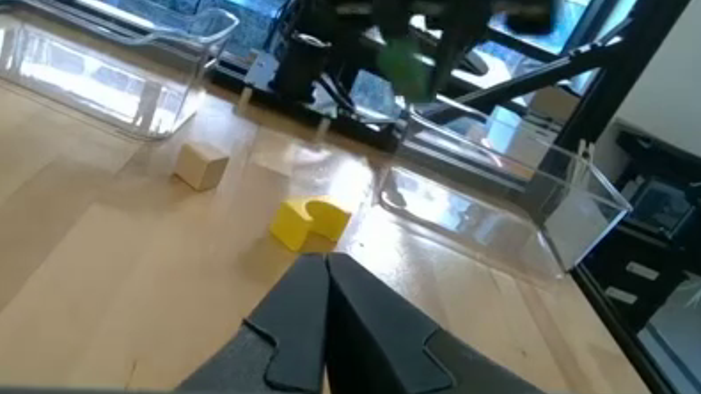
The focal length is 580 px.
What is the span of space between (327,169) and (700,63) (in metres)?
3.272

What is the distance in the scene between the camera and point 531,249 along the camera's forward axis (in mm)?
651

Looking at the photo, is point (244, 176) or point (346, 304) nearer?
point (346, 304)

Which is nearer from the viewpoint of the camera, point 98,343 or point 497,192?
point 98,343

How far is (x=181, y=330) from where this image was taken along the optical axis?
1.098 ft

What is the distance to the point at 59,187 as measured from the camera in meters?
0.398

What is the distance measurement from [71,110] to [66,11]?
0.093 metres

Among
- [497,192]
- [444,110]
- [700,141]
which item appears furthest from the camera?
[700,141]

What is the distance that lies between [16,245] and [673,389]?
567 millimetres

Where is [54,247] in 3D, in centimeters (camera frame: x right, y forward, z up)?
(-18.8, 34.2, -3.2)

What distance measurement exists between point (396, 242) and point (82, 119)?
1.044 feet

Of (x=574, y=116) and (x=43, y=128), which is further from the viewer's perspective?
(x=574, y=116)

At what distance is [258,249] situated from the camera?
1.465 feet

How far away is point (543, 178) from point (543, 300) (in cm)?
12.4

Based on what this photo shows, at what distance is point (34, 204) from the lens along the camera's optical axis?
36.8 centimetres

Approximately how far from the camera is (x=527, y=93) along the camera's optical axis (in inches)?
29.76

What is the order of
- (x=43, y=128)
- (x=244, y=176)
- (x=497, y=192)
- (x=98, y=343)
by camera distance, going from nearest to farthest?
(x=98, y=343) < (x=43, y=128) < (x=244, y=176) < (x=497, y=192)

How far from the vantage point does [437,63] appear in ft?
1.590

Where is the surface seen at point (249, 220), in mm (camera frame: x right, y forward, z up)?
(-86, 476, -20)

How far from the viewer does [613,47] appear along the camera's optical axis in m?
0.731

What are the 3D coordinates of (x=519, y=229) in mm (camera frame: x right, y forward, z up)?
(181, 657, -35)

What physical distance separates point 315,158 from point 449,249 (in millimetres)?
180

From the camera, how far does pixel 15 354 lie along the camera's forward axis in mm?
262
